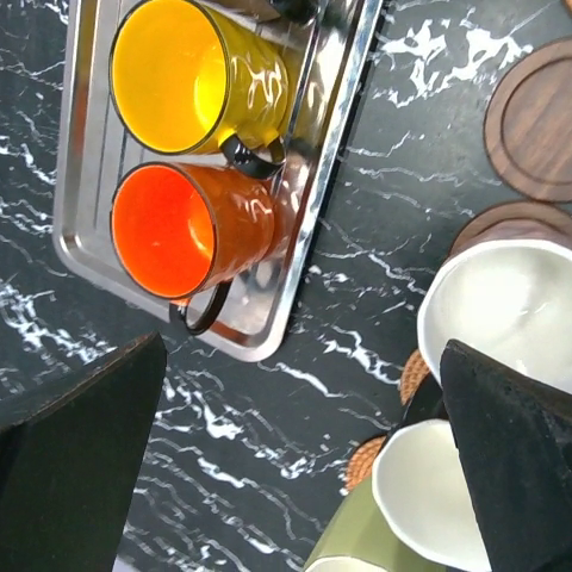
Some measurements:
The side of the image the red-orange cup seen at column 191, row 225 must move toward to reach the steel tray seen at column 323, row 53 is the right.
Considering only the image's vertical axis, the way the red-orange cup seen at column 191, row 225 lies from the steel tray seen at column 323, row 53 is down.
